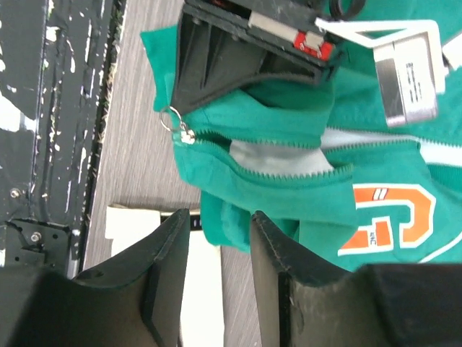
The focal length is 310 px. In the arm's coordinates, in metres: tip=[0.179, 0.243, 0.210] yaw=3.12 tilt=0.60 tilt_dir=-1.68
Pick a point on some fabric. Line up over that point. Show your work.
Fabric: at (297, 155)
Going straight down, the gripper lands at: (212, 165)
Offset right in the image: about 0.067 m
Offset up in the image: about 0.007 m
Image right, in the arm's axes = (cos(yaw), sin(yaw)) = (cos(3.12), sin(3.12)) = (-1.000, 0.022)
Image up, in the arm's axes = (-sin(yaw), cos(yaw)) = (-0.022, -1.000)
Move = offset right * image right + offset up * image up = 0.067 * (-1.000, 0.022) + 0.007 * (-0.022, -1.000) = (-0.067, -0.006) m
Goal = tip + move = (0.179, 0.243) + (-0.067, -0.006) = (0.112, 0.237) m
Length of the move = sqrt((-0.067)^2 + (-0.006)^2) = 0.067 m
Lined up before the move (within 0.02 m)? 0.067 >= 0.02, so no
